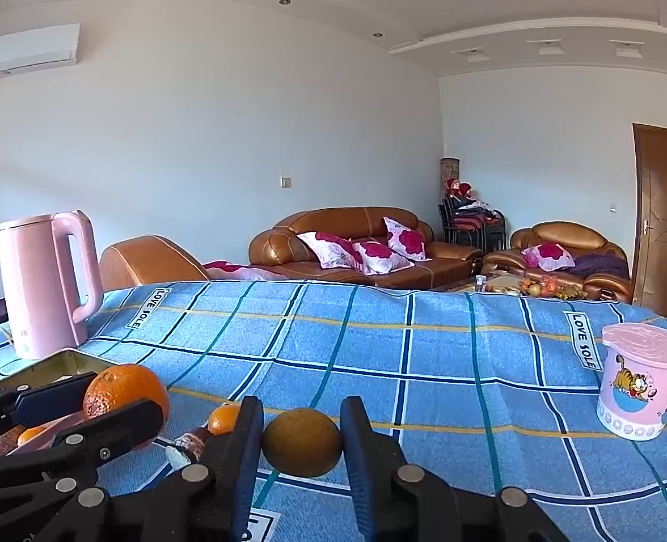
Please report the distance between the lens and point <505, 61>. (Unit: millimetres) That's 3300 millimetres.
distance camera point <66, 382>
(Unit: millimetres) It's 132 millimetres away.
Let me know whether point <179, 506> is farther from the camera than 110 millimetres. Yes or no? No.
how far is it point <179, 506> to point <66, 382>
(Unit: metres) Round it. I get 0.13 metres.
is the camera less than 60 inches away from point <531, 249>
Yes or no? No.
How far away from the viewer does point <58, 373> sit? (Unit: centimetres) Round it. About 30 centimetres from the camera.
